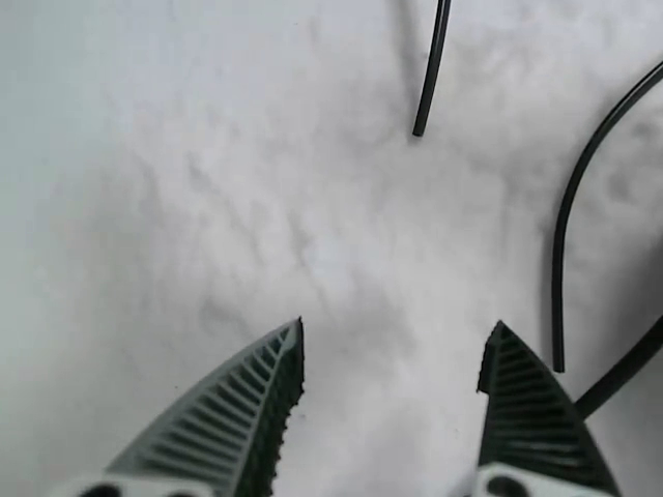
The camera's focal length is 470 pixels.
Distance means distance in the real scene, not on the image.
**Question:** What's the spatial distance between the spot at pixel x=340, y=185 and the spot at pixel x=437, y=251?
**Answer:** 3.8 centimetres

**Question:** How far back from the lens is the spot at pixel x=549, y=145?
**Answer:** 14.5 centimetres

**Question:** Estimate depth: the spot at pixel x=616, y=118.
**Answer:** 14.1 centimetres

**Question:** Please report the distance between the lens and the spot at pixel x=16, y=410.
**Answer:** 17.1 centimetres

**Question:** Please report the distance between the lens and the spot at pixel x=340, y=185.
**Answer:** 15.6 centimetres

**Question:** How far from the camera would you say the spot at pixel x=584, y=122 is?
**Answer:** 14.4 centimetres

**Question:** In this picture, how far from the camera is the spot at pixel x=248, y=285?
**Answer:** 15.9 centimetres

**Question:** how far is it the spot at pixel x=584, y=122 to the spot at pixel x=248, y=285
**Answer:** 11.8 centimetres

